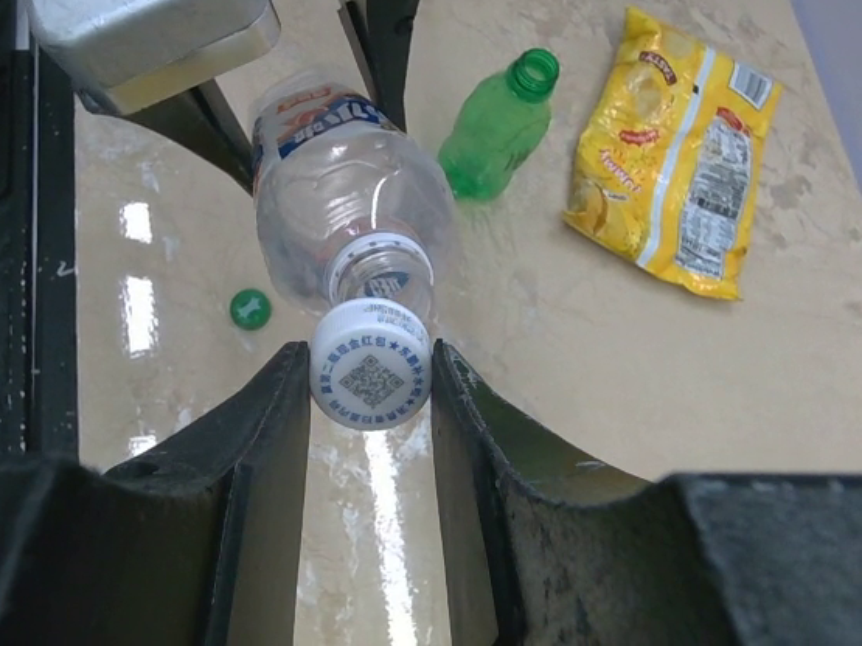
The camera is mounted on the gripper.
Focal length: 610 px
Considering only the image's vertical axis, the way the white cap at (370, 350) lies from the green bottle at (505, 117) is down.
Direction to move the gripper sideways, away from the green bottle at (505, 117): left.
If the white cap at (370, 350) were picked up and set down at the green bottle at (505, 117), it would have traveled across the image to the right.
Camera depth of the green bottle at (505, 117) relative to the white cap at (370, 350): farther.
